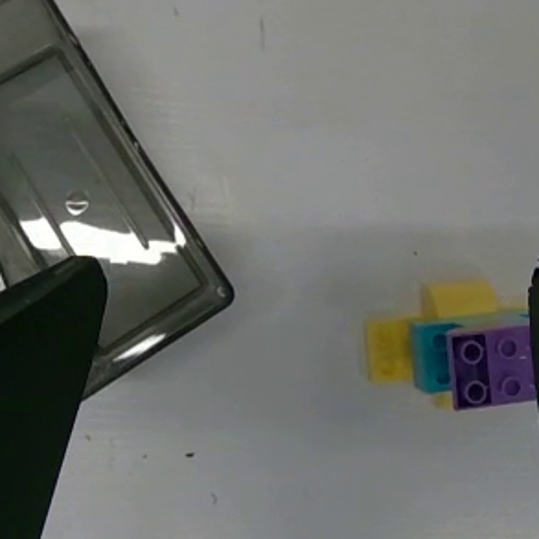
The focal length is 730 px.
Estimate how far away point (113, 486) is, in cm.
34.8
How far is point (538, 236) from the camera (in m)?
0.398
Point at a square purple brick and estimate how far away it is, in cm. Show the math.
Location: (493, 355)
Edges: (488, 329), (495, 404)
Size in the image = sqrt((495 - 488)^2 + (404 - 329)^2) = 75 px
Actual size ≈ 3.1 cm
Depth = focal length * actual size / size in the image = 730 * 3.1 / 75 = 30.2 cm
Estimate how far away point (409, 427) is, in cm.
37.6
